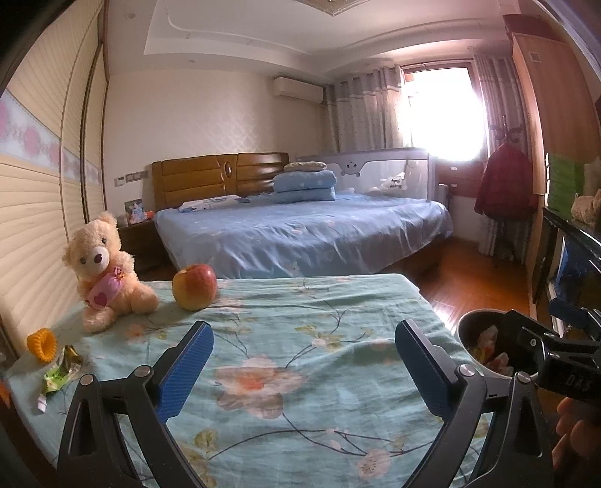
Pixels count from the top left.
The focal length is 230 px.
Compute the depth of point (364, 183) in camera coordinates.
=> 205 cm
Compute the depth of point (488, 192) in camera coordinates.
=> 146 cm
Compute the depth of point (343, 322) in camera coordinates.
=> 33 cm
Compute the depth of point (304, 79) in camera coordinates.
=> 241 cm
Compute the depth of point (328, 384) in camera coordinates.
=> 22 cm
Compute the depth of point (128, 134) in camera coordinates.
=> 149 cm
